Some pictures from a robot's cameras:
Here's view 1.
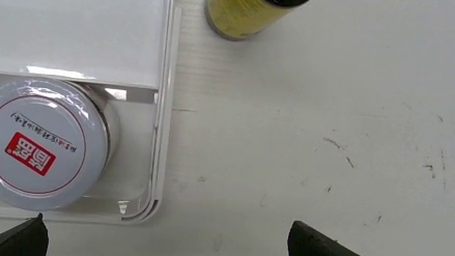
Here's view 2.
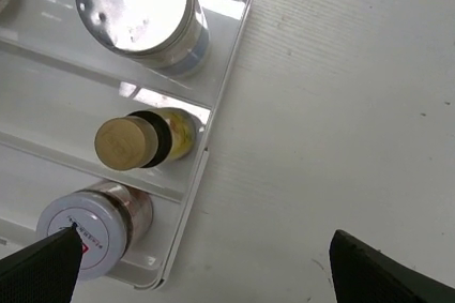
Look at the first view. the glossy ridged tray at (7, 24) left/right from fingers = left 107 mm
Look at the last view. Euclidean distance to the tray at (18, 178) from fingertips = 297 mm
